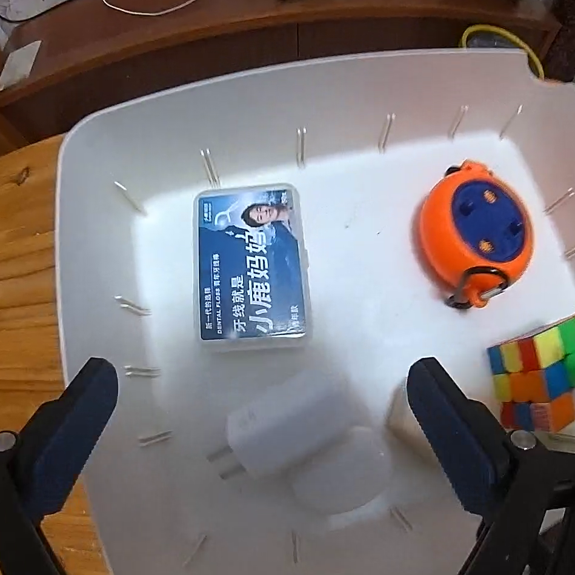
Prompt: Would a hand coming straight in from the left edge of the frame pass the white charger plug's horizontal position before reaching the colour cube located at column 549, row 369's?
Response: yes

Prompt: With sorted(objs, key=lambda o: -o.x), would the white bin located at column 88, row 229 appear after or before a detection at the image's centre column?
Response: after

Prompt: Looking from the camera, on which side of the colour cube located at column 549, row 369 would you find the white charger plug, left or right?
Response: left

